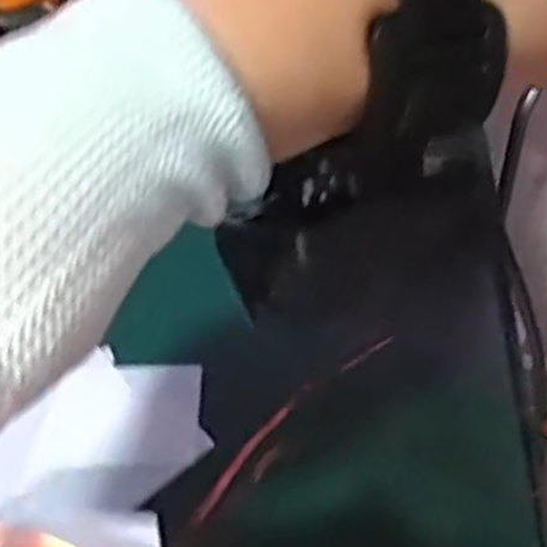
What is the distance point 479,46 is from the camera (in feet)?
0.614

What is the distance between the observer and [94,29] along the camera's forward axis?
0.159 metres

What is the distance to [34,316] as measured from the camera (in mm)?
146

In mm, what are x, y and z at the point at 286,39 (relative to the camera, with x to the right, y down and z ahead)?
(2, -43, 162)

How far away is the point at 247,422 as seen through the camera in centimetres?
36.7

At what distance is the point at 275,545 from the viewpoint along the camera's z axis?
0.331 metres

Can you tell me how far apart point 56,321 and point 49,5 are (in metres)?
0.484

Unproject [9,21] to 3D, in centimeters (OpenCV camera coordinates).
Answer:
(-16.6, -15.8, 55.3)

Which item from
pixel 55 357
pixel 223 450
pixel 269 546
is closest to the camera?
pixel 55 357

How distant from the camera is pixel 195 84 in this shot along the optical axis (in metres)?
0.152

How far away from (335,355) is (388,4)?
0.206 metres

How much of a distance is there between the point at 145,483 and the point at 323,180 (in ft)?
0.622

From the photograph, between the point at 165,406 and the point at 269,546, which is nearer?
the point at 269,546

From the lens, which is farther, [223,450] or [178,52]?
[223,450]

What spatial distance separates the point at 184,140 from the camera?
15.4 cm

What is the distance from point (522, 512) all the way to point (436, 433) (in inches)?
1.61

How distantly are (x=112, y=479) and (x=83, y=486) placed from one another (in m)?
0.011

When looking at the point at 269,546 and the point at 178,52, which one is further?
the point at 269,546

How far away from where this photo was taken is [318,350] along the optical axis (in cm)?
36.5

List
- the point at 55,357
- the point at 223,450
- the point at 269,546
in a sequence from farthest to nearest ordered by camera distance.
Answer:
1. the point at 223,450
2. the point at 269,546
3. the point at 55,357

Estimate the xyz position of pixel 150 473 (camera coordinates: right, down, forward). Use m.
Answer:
(-0.048, 0.077, 0.359)

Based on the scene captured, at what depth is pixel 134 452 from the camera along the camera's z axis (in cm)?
36.1
